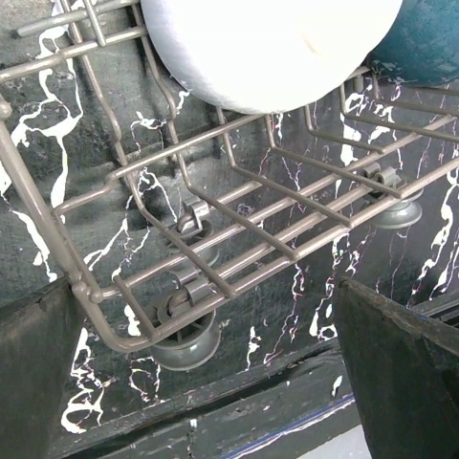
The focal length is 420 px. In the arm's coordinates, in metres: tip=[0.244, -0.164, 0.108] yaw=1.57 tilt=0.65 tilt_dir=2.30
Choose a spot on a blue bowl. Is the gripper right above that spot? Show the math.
Blue bowl: at (450, 37)
Going straight down, the gripper lands at: (122, 198)
Offset right in the image ≈ 0.158 m
Offset up in the image ≈ 0.079 m
Image right, in the arm's axes = (cos(yaw), sin(yaw)) = (cos(1.57), sin(1.57)) = (0.001, 1.000)
Image up, in the arm's axes = (-sin(yaw), cos(yaw)) = (-1.000, 0.001)
Move = offset right × image right + offset up × image up = 0.158 × (0.001, 1.000) + 0.079 × (-1.000, 0.001) = (-0.079, 0.158) m
Target = tip + move = (0.244, -0.164) + (-0.079, 0.158) = (0.165, -0.006) m
Length of the move = √((-0.079)² + 0.158²) = 0.177 m
Lined up (within 0.02 m)? 0.177 ≥ 0.02, so no
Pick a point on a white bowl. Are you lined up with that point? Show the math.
White bowl: at (259, 54)
Going straight down, the gripper lands at: (122, 198)
Offset right in the image ≈ 0.040 m
Offset up in the image ≈ 0.073 m
Image right, in the arm's axes = (cos(yaw), sin(yaw)) = (cos(1.57), sin(1.57)) = (0.001, 1.000)
Image up, in the arm's axes = (-sin(yaw), cos(yaw)) = (-1.000, 0.001)
Move = offset right × image right + offset up × image up = 0.040 × (0.001, 1.000) + 0.073 × (-1.000, 0.001) = (-0.073, 0.040) m
Target = tip + move = (0.244, -0.164) + (-0.073, 0.040) = (0.171, -0.124) m
Length of the move = √((-0.073)² + 0.040²) = 0.083 m
Lined up (within 0.02 m)? 0.083 ≥ 0.02, so no
